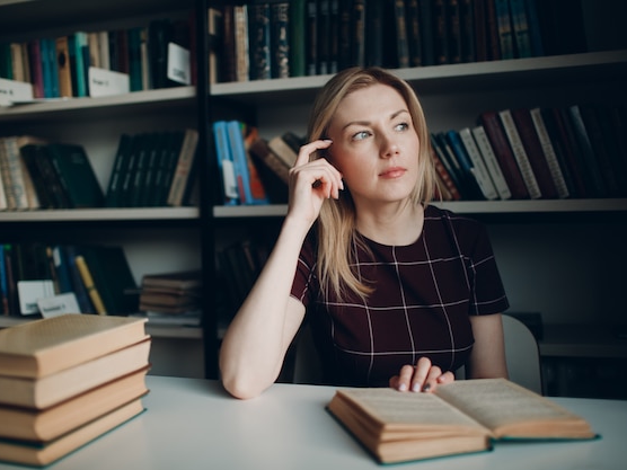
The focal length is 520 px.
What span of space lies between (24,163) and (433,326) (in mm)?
1687

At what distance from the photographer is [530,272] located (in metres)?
1.82

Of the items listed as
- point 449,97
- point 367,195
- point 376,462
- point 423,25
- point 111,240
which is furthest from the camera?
point 111,240

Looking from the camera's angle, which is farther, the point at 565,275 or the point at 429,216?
the point at 565,275

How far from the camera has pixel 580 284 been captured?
1.78 metres

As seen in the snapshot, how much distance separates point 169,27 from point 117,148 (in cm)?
57

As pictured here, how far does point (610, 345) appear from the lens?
4.91ft

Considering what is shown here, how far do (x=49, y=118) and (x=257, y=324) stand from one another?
169cm

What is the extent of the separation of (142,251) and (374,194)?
1.30 meters

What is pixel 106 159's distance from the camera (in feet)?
7.34

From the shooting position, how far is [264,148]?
5.78ft

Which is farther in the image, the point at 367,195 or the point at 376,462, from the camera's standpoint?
the point at 367,195

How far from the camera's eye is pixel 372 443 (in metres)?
0.68

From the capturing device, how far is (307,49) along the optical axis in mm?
1675

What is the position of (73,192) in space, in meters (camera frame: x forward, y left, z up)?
(2.00, 0.92, 0.16)

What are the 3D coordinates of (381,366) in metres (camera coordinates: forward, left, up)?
(1.22, -0.16, -0.31)

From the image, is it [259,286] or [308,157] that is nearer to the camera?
[259,286]

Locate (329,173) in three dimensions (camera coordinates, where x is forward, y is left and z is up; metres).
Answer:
(1.22, -0.04, 0.14)

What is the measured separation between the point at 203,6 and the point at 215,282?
92 centimetres

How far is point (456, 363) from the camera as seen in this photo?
125 centimetres

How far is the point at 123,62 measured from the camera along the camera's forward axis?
1.95m

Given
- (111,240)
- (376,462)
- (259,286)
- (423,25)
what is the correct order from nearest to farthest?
(376,462) < (259,286) < (423,25) < (111,240)

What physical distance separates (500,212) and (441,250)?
1.02 feet
